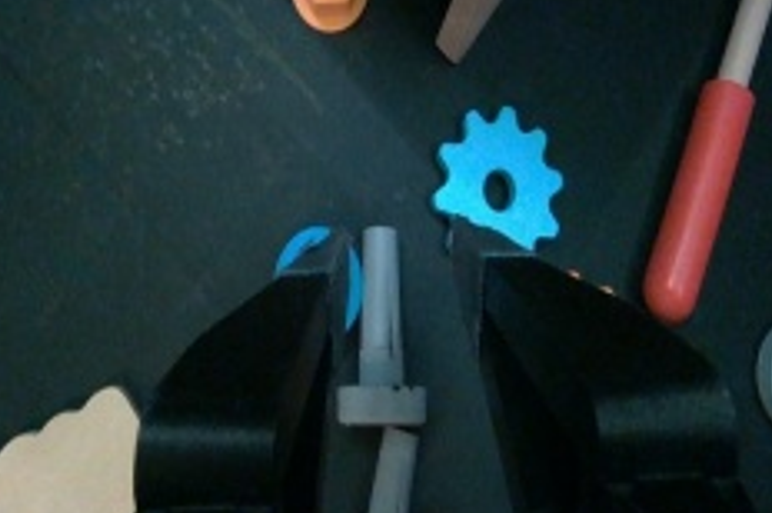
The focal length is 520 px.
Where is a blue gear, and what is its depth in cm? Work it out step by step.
Position in the image: (490, 148)
Endpoints: (444, 147), (555, 193)
Size in the image = √((555 − 444)² + (193 − 147)²) = 120 px
Real size ≈ 4.9 cm
Depth = focal length × real size ÷ size in the image = 520 × 4.9 ÷ 120 = 21.2 cm
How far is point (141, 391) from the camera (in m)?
0.211
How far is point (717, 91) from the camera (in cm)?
21.8
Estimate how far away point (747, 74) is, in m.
0.221
